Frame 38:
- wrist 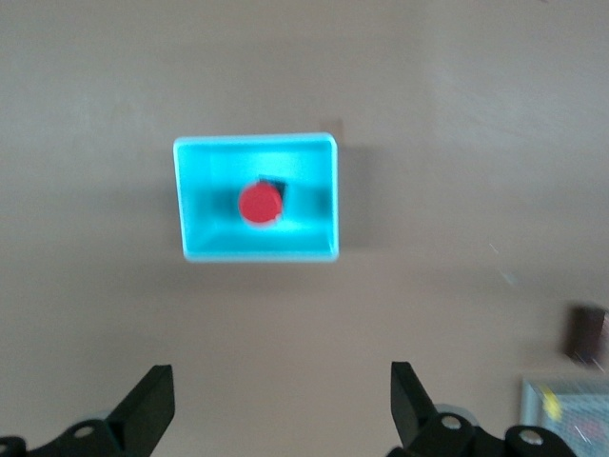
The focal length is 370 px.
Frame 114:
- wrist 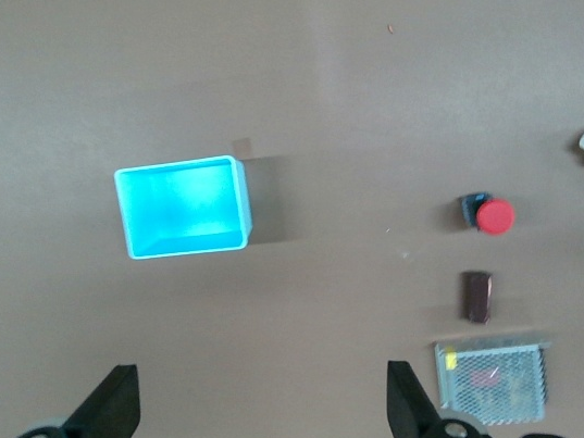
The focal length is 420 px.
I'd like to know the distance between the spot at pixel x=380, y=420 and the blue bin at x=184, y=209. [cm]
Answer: 39.7
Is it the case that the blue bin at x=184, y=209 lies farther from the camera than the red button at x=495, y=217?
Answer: yep
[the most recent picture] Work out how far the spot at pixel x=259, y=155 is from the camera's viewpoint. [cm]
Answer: 54.0
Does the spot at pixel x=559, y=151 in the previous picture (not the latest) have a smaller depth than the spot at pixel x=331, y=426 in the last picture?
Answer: yep
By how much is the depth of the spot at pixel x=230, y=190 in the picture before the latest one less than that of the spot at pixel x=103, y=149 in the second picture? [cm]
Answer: 15.7
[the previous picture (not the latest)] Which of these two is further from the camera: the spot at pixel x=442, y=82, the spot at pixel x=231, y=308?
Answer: spot at pixel x=231, y=308
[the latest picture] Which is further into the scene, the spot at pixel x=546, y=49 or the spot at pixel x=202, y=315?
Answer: spot at pixel x=202, y=315
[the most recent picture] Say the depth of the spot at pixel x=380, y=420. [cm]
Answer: 58.7
